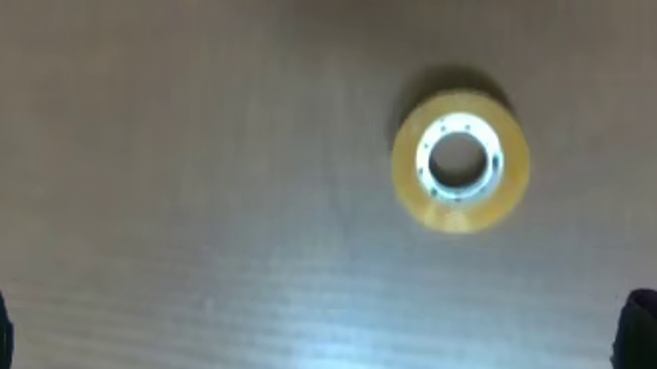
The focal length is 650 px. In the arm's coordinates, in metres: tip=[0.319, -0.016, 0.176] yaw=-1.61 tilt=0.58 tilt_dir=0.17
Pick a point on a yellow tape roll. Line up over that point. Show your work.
Yellow tape roll: at (463, 207)
Going straight down, the gripper lands at: (358, 219)
Offset right in the picture ~ 0.043 m
Offset up in the picture ~ 0.007 m
Picture right, in the arm's axes = (cos(yaw), sin(yaw)) = (cos(-1.61), sin(-1.61)) = (-0.039, -0.999)
Picture up, in the arm's axes = (-sin(yaw), cos(yaw)) = (0.999, -0.039)
Move = offset right * picture right + offset up * picture up = 0.043 * (-0.039, -0.999) + 0.007 * (0.999, -0.039) = (0.005, -0.043) m
Target = tip + move = (0.319, -0.016) + (0.005, -0.043) = (0.324, -0.059) m
Length of the move = sqrt(0.005**2 + (-0.043)**2) = 0.043 m
Lined up before the move (within 0.02 m)? 0.043 >= 0.02, so no
